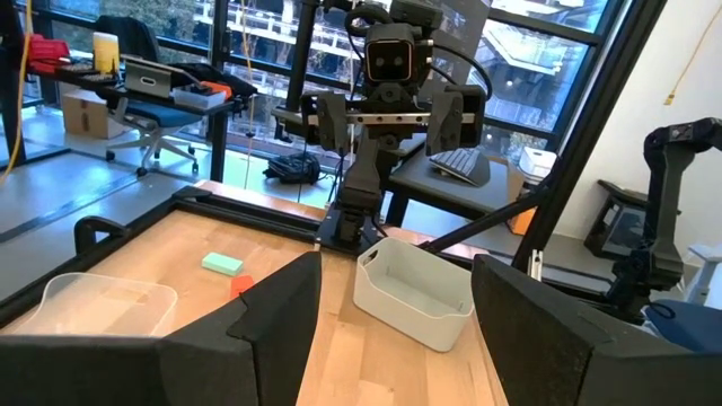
Give me the range from the camera to the teal block at (221, 263). Use m. Number only. -> 0.630
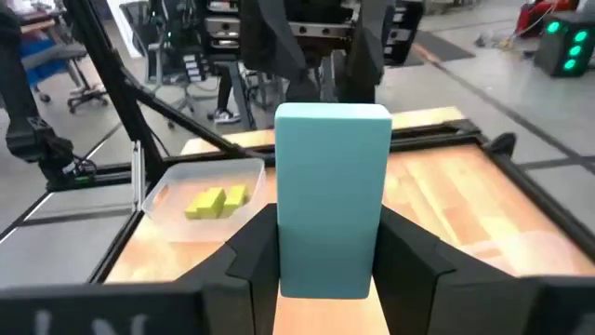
Give me the range from the camera to the surface at (553, 32). Use m. Number only. -> 2.854
